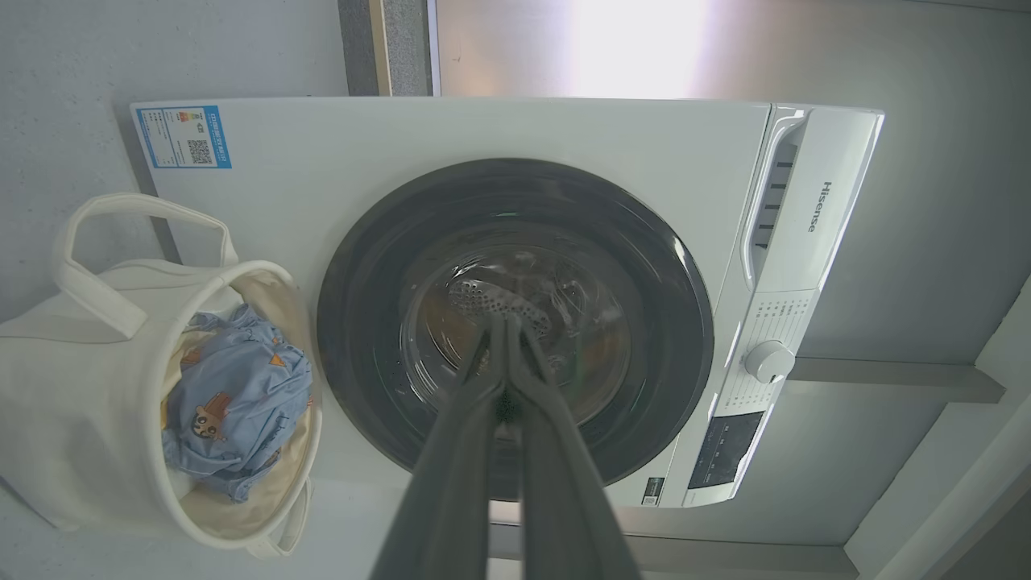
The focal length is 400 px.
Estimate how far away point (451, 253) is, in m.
0.46
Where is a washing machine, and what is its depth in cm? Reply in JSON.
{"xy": [631, 220], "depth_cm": 38.0}
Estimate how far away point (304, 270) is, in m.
0.47
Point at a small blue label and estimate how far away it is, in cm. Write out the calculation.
Pixel: (184, 134)
Edges: (183, 107), (185, 167)
Size in the image = √((185 - 183)² + (167 - 107)²) = 60 px
Physical size ≈ 6.3 cm
Depth = focal length · physical size / size in the image = 400 · 6.3 / 60 = 42.0 cm
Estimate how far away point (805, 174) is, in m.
0.39
